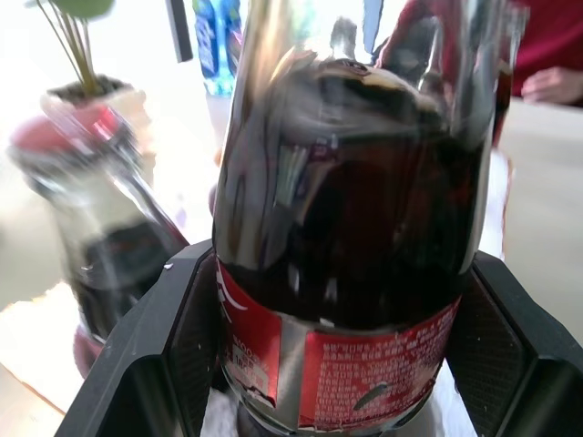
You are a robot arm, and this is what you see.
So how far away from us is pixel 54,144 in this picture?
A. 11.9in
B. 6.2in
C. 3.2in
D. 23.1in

C

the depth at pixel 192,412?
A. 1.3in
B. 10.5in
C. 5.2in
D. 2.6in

D

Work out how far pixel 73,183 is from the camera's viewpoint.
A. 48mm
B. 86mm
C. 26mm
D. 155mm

B

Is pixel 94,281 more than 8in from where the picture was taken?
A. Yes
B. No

B

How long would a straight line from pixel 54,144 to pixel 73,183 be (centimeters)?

1.0cm

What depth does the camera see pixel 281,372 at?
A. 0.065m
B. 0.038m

A

